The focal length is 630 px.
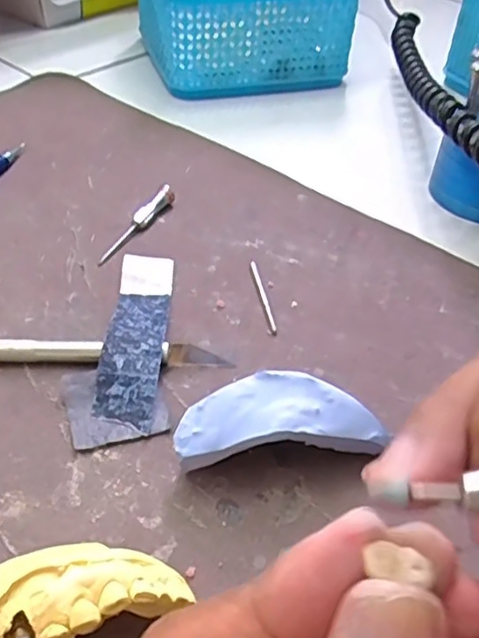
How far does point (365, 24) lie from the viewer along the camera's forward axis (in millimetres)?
570

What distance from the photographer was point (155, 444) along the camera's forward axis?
8.16 inches

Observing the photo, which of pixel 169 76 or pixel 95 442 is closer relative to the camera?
pixel 95 442

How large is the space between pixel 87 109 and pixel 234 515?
289mm

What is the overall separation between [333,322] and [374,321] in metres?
0.018

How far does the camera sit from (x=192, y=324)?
0.251 meters

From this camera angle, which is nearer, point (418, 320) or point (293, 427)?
point (293, 427)

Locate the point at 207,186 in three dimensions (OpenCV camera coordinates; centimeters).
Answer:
(-1.7, -6.9, 33.0)

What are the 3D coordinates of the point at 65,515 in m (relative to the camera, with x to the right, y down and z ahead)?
(-0.053, 0.059, 0.187)

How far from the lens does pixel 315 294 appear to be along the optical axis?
270 millimetres

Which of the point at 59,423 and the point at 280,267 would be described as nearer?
the point at 59,423

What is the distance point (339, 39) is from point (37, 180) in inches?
8.80

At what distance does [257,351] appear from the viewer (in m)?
0.243

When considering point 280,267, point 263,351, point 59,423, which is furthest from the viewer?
point 280,267

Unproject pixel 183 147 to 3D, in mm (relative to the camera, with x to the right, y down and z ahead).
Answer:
(-32, -97, 358)

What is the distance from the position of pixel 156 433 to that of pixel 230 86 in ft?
0.927

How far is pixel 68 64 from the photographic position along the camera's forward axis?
46.4cm

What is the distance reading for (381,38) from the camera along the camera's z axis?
0.546 meters

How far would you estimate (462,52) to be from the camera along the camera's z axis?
16.83 inches

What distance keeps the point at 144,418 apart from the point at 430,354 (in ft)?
0.378

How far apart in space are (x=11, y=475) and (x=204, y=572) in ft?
0.226

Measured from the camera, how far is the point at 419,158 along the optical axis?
36.9 centimetres

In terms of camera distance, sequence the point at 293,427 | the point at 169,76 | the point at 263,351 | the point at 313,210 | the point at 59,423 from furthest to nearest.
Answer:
the point at 169,76 → the point at 313,210 → the point at 263,351 → the point at 59,423 → the point at 293,427
